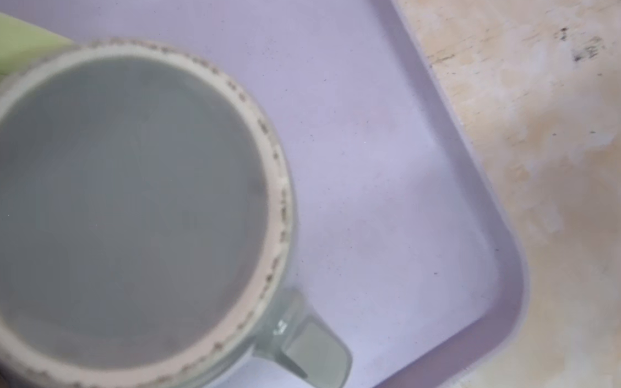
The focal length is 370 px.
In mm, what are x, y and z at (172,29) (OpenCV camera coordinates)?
(-63, -70, 162)

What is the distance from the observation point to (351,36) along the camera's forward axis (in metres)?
0.196

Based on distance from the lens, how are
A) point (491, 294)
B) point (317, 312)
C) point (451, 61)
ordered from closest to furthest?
1. point (317, 312)
2. point (491, 294)
3. point (451, 61)

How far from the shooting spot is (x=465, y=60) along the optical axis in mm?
223

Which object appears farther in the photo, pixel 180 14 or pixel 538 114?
pixel 538 114

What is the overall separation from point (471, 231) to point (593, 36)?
5.76 inches

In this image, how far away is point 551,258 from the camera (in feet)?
0.707

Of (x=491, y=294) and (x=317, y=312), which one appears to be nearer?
(x=317, y=312)

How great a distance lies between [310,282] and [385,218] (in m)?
0.046

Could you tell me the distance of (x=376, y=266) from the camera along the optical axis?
0.176 m

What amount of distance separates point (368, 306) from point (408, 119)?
0.287ft

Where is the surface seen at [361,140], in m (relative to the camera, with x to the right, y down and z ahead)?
(0.022, -0.024, 0.186)

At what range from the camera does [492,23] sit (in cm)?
23.5

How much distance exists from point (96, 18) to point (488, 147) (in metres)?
0.201

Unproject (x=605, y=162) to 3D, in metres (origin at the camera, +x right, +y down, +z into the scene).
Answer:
(0.157, -0.015, 0.242)

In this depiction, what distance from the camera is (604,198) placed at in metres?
0.236

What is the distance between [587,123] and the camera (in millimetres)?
243

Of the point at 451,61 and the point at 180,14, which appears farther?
the point at 451,61

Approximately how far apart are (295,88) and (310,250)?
0.071 metres

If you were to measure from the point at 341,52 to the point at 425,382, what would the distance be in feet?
0.479

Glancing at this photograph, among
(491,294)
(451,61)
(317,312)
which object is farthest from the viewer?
(451,61)

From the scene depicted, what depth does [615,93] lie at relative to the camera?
25.5 centimetres

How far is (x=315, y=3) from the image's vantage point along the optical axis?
0.192 meters
